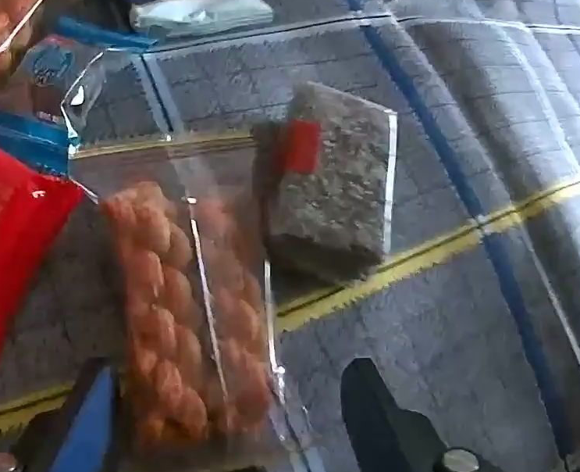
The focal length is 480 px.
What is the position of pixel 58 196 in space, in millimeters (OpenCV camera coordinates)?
(-60, -11, 114)

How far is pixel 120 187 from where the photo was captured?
0.145 m

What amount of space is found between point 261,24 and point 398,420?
16.6 centimetres

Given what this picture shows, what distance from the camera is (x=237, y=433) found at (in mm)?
120

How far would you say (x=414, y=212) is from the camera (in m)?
0.177

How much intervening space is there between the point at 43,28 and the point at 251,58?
8.2 centimetres

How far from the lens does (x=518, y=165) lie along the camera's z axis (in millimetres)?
210

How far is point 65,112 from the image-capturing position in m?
0.135

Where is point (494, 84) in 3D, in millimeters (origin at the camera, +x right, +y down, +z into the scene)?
(109, -79, 227)

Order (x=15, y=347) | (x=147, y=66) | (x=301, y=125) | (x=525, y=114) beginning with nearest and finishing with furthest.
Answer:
(x=15, y=347) → (x=301, y=125) → (x=147, y=66) → (x=525, y=114)

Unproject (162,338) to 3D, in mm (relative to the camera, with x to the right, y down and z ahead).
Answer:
(-32, 26, 116)

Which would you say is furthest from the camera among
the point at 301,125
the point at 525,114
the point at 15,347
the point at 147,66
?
the point at 525,114

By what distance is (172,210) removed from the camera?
0.126m

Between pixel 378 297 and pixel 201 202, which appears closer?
pixel 201 202

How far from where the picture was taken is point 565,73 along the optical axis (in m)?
0.270

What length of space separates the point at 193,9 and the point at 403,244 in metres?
0.118

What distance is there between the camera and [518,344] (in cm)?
17.2

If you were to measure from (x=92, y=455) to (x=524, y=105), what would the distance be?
251mm

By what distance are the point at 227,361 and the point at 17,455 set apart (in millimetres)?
59

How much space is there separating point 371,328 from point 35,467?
112 mm

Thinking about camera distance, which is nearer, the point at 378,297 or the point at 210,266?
the point at 210,266

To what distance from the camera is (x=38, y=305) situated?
0.405 ft
